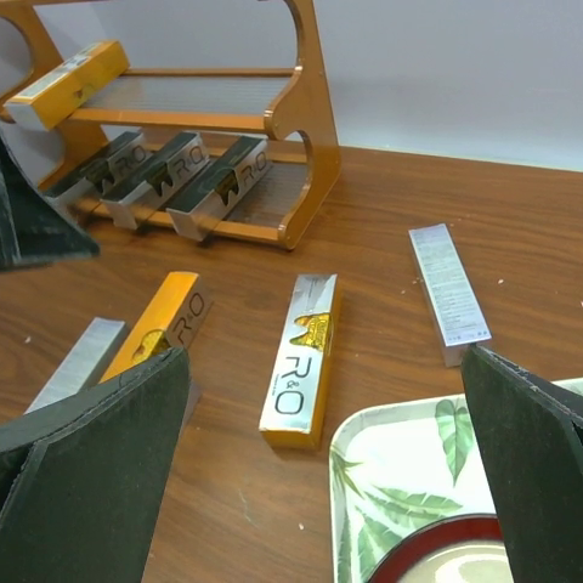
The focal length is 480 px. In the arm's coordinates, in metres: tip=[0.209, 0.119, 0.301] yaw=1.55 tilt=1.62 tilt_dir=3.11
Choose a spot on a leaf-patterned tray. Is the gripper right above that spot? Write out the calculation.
Leaf-patterned tray: at (407, 470)
Where the gripper would land: (395, 571)
Error right in the picture ≈ 0.015 m
Error up in the picture ≈ 0.081 m
Picture right, in the arm's axes = (cos(yaw), sin(yaw)) = (cos(1.55), sin(1.55)) = (0.021, 1.000)
Picture up, in the arm's axes = (-sin(yaw), cos(yaw)) = (-1.000, 0.021)
Move = error right · picture right + error up · picture up = 0.015 · (0.021, 1.000) + 0.081 · (-1.000, 0.021) = (-0.081, 0.017) m
Target = tip + move = (0.209, 0.119) + (-0.081, 0.017) = (0.128, 0.136) m
Length of the move = √((-0.081)² + 0.017²) = 0.083 m
Lined up (within 0.02 m)? 0.083 ≥ 0.02, so no
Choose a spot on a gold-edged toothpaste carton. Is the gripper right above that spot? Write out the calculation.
Gold-edged toothpaste carton: at (293, 409)
Where the gripper would land: (395, 571)
Error right in the picture ≈ -0.079 m
Error up in the picture ≈ 0.128 m
Picture right, in the arm's axes = (cos(yaw), sin(yaw)) = (cos(1.55), sin(1.55)) = (0.021, 1.000)
Picture up, in the arm's axes = (-sin(yaw), cos(yaw)) = (-1.000, 0.021)
Move = error right · picture right + error up · picture up = -0.079 · (0.021, 1.000) + 0.128 · (-1.000, 0.021) = (-0.130, -0.076) m
Target = tip + move = (0.209, 0.119) + (-0.130, -0.076) = (0.079, 0.043) m
Length of the move = √((-0.130)² + (-0.076)²) = 0.151 m
Lined up (within 0.02 m)? 0.151 ≥ 0.02, so no
